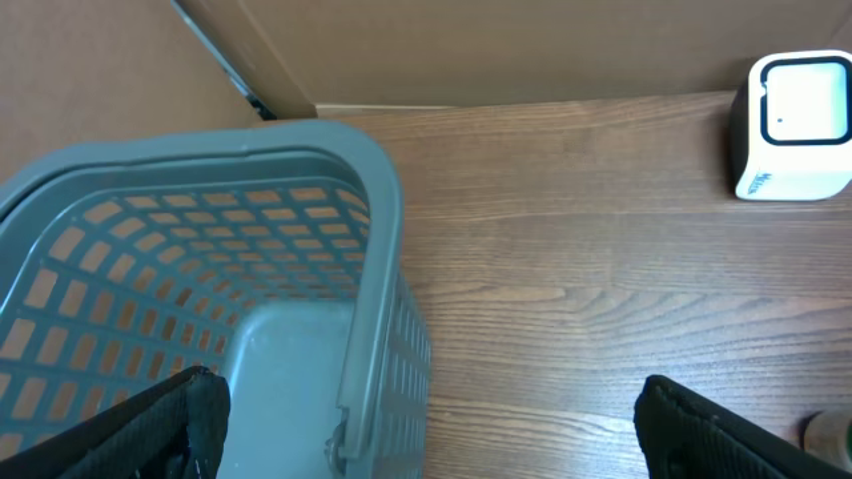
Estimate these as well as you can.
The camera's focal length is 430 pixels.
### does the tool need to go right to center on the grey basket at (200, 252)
nope

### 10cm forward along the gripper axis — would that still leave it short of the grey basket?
yep

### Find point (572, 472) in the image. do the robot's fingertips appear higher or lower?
higher

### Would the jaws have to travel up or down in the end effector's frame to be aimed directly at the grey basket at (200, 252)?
down

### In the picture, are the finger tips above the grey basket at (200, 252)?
nope

